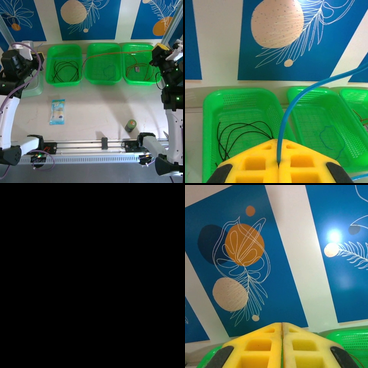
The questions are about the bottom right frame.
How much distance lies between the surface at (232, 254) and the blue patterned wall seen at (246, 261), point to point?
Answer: 6.6 centimeters
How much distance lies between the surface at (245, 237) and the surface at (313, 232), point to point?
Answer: 24.8 centimeters
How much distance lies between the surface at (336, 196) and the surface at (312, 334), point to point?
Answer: 49.8 centimeters
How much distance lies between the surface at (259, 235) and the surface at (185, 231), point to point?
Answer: 31.7 centimeters
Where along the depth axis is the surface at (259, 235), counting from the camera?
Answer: 55.2 centimeters
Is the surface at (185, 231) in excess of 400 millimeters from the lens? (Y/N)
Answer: Y
